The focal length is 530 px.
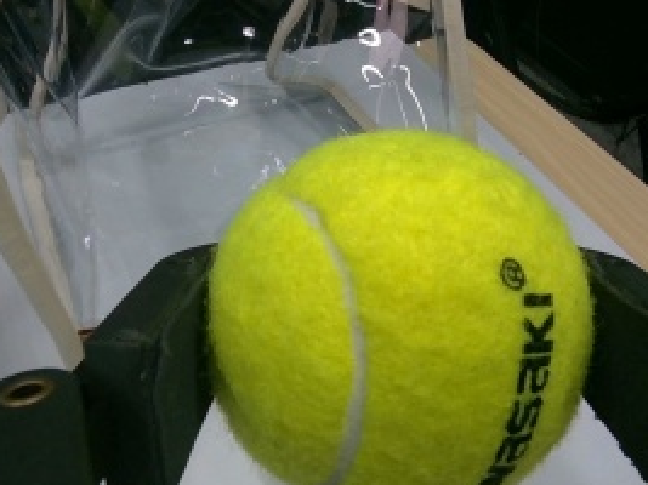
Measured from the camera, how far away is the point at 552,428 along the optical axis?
0.075 m

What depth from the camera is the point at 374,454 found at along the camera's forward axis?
70 millimetres

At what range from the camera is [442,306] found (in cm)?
6.7

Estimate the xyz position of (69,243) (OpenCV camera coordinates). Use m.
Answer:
(-0.161, 0.001, 0.340)

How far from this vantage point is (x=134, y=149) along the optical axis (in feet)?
1.327

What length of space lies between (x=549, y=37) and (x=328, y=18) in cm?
135.2

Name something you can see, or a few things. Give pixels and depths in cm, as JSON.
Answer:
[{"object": "ball", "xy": [401, 323], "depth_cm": 6.7}]

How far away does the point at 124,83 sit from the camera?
1.340 feet

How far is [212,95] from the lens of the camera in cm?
43.9

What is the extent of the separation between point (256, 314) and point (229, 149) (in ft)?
1.148

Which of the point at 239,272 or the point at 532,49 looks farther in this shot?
the point at 532,49

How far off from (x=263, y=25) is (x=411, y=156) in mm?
364

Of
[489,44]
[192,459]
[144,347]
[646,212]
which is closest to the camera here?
[144,347]

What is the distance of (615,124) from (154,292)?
1.730 metres

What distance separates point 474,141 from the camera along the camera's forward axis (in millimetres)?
302

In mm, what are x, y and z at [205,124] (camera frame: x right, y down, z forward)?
(-94, -94, 425)

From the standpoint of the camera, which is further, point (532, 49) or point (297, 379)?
point (532, 49)

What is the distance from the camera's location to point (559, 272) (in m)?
0.075
